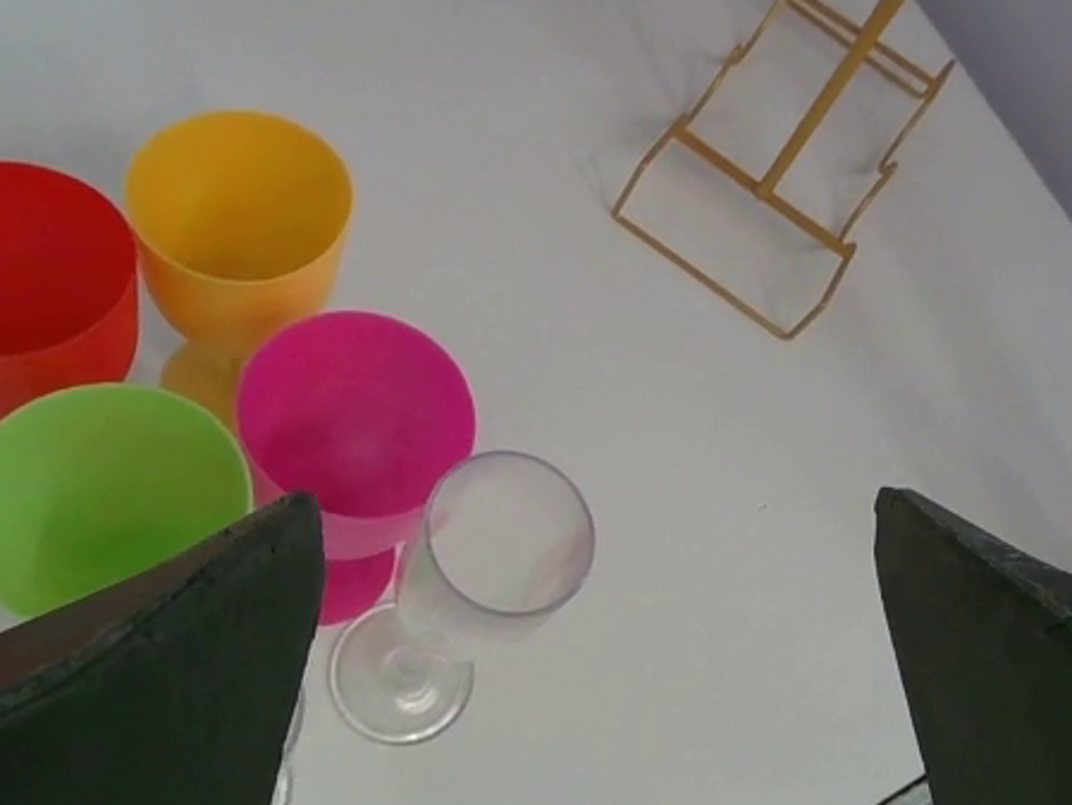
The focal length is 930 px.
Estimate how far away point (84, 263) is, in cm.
35.3
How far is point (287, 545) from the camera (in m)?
0.133
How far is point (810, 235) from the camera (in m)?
0.699
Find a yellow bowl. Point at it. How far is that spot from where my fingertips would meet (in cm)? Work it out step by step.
Where the fingertips would meet: pixel (597, 516), depth ~ 14.9 cm
Yellow bowl: pixel (239, 197), depth ~ 39.6 cm
Forward = object depth - fingertip depth = 39.6 - 14.9 = 24.7 cm
Right of the fingertips ~ -15.7 cm
Down from the fingertips ~ -10.6 cm
Total distance = sqrt(forward**2 + right**2 + down**2) = sqrt(24.7**2 + (-15.7)**2 + (-10.6)**2) = 31.1 cm
